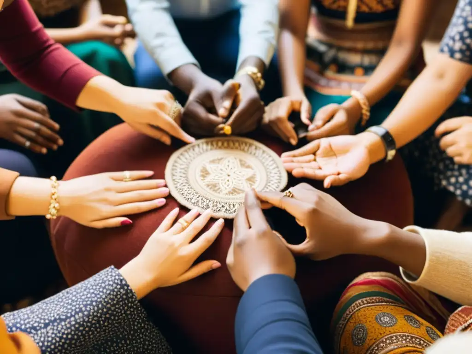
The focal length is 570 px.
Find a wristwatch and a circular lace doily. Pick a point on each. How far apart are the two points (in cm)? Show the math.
Wristwatch: pixel (385, 140), depth ≈ 92.4 cm
Circular lace doily: pixel (222, 173), depth ≈ 87.0 cm
Difference in the image plane ≈ 26.6 cm
Depth difference = 92.4 - 87.0 = 5.4 cm
Distance = √(difference in the image plane² + depth difference²) = √(26.6² + 5.4²) = 27.1 cm
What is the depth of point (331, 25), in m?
1.16
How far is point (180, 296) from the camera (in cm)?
77.2
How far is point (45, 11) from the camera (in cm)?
123.0
